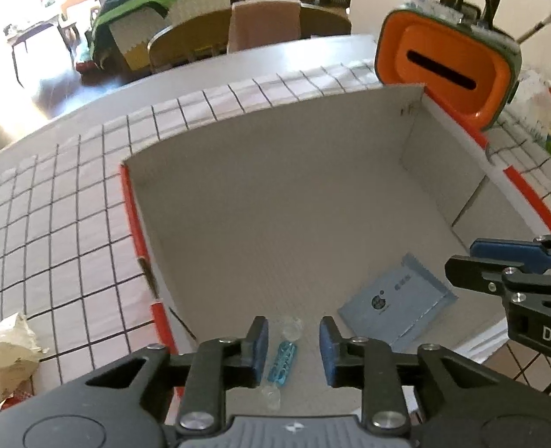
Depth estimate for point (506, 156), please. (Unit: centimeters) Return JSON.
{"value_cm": 38.5}
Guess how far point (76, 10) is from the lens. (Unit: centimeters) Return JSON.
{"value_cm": 275.6}
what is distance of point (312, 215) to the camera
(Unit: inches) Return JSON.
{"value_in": 12.3}
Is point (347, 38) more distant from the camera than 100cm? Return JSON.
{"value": false}
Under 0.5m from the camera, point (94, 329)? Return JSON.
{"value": true}
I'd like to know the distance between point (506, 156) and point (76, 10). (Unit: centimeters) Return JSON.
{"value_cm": 442.1}
